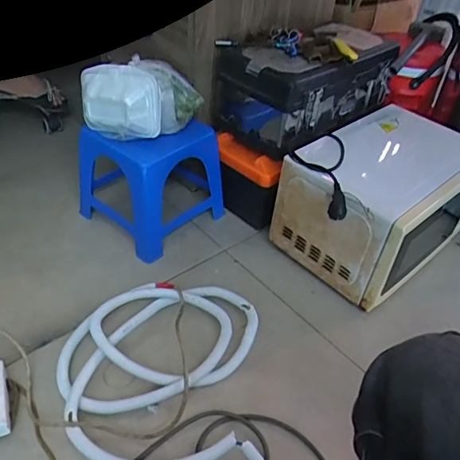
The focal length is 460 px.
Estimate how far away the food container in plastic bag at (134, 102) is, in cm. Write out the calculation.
Edge pixels: (81, 97), (202, 97)
Physical span ≈ 26.3 cm
Span in the image = 202 - 81 = 121 px
Depth = focal length · physical span / span in the image = 460 · 26.3 / 121 = 100.0 cm
